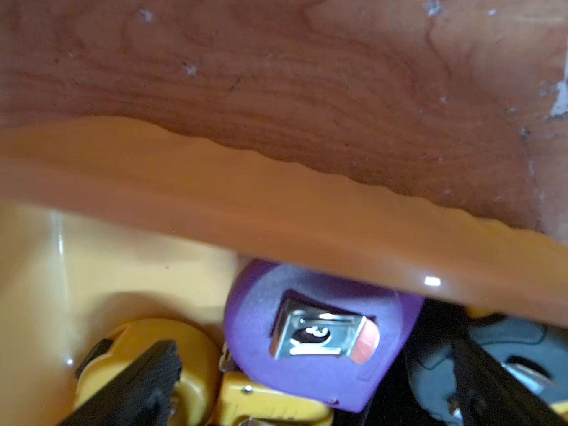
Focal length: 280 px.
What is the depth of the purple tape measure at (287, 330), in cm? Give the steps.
Actual size ~ 5.9 cm
Endpoints: (225, 315), (396, 356)
Apparent size = sqrt((396 - 225)**2 + (356 - 315)**2) = 176 px
Distance = focal length * actual size / apparent size = 280 * 5.9 / 176 = 9.4 cm
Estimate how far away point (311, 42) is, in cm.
9.1
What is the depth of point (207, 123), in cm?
10.0
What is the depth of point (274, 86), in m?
0.096
